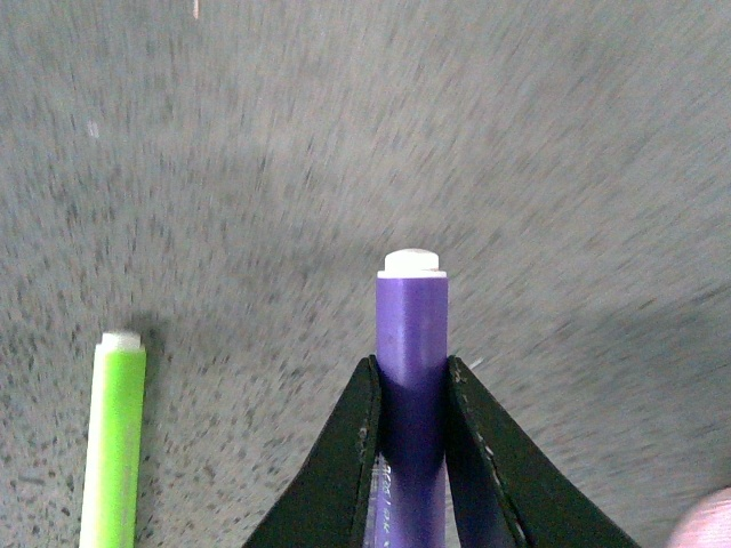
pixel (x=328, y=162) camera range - 18.3 cm
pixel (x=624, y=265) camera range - 19.1 cm
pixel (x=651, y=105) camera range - 21.0 cm
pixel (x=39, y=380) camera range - 15.4 cm
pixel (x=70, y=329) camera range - 15.8 cm
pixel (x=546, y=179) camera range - 19.4 cm
